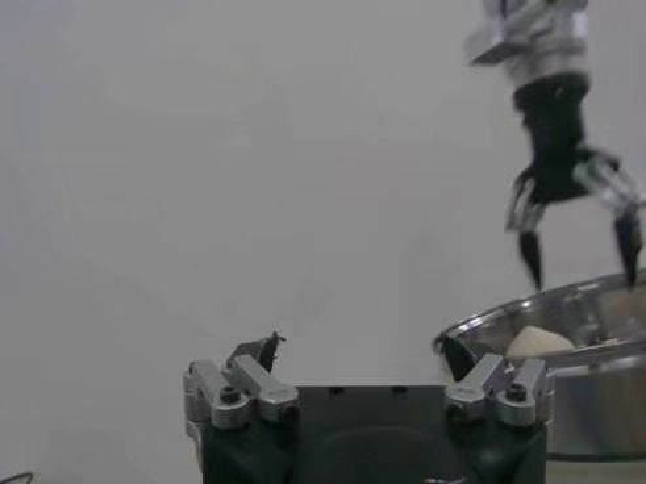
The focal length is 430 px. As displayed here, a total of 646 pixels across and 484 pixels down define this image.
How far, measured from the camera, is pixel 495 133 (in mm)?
671

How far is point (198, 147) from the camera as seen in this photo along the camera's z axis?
2.157 feet

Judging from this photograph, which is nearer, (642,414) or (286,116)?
(642,414)

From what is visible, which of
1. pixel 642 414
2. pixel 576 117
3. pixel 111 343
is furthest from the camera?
pixel 111 343

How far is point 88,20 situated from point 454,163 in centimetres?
59.5

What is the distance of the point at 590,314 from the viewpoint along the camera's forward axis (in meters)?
0.491

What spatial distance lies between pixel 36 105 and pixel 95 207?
0.174 m

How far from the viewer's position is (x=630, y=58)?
2.229 feet

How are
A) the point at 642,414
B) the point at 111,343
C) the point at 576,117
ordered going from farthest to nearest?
the point at 111,343 → the point at 576,117 → the point at 642,414

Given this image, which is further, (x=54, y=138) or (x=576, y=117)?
(x=54, y=138)

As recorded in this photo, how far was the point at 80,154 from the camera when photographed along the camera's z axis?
25.65 inches

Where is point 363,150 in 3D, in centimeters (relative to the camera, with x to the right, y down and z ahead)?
(6.3, -14.0, 66.5)

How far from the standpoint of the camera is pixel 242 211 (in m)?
0.657

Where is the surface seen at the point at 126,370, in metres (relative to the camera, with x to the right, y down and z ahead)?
(-0.289, 0.189, 0.645)

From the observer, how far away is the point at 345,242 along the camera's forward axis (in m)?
0.659

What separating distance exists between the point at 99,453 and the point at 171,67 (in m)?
0.582

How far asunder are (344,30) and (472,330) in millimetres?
487

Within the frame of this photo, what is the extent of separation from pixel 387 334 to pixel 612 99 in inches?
20.59

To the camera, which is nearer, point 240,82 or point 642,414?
point 642,414

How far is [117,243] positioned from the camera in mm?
649

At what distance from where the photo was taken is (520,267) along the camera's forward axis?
2.171 ft

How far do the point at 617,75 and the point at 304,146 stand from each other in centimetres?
51.9

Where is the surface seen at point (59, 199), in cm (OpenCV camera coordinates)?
(-38.8, -6.3, 64.8)
